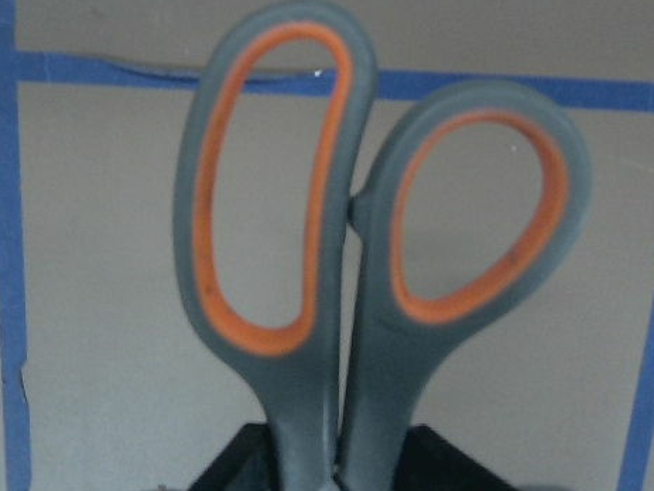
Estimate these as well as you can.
sensor-to-spot at pixel (291, 194) distance (centimeters) = 22.8
measured distance the spot at pixel (343, 438) to the spot at pixel (617, 216) (centimeters) = 12.6
the spot at pixel (343, 438) distance from viewpoint (centimeters) = 19.5
d(the spot at pixel (616, 376), the spot at pixel (332, 416)) (centimeters) = 12.3
